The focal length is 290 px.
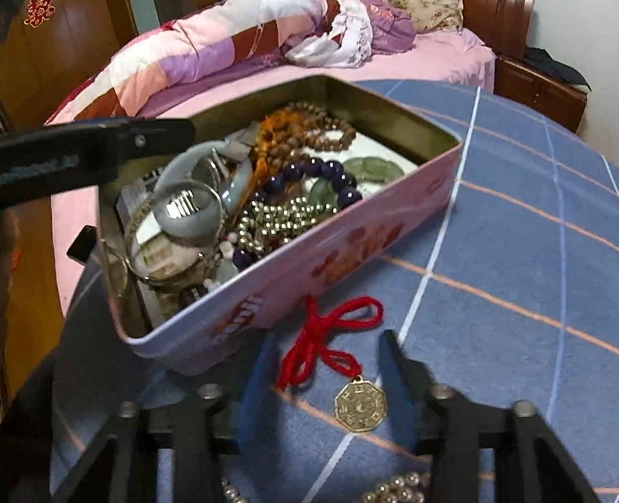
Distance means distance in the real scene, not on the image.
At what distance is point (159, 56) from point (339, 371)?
0.922 m

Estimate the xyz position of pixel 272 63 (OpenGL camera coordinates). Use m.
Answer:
(-0.131, 0.635, -0.816)

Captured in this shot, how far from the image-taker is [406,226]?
0.504 ft

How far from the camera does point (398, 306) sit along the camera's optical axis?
0.135 meters

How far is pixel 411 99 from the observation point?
0.830 ft

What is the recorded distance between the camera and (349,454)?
0.096 meters

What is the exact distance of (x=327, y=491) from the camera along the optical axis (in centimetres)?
8.6

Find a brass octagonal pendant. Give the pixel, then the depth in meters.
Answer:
[360,406], 0.108 meters

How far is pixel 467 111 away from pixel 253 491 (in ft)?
1.127

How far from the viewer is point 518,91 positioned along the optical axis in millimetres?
1017

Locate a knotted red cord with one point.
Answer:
(316, 328)

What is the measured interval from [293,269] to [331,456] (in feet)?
0.261

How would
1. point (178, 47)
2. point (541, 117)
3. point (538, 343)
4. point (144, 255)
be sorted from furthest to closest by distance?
point (178, 47)
point (541, 117)
point (144, 255)
point (538, 343)

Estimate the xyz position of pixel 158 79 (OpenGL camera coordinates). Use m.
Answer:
(-0.440, 0.501, -0.642)

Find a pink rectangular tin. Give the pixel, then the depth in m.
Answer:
(331, 268), 0.129 m

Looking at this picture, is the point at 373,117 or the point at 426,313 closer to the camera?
the point at 426,313

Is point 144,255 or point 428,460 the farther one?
point 144,255

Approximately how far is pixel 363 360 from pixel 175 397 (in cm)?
9.0

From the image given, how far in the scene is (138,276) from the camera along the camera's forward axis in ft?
0.478

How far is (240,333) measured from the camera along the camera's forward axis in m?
0.118
